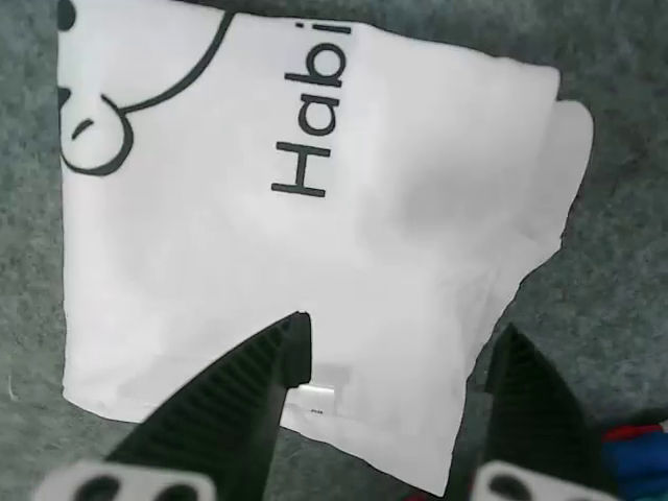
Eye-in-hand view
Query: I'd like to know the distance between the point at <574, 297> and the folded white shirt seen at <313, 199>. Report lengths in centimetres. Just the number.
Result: 12
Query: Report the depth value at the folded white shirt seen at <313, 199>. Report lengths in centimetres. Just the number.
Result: 18
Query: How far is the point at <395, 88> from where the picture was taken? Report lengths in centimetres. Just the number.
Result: 16
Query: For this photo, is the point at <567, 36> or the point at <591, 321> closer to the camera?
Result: point at <567, 36>
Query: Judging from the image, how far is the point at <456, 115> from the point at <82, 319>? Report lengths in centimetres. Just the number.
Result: 17
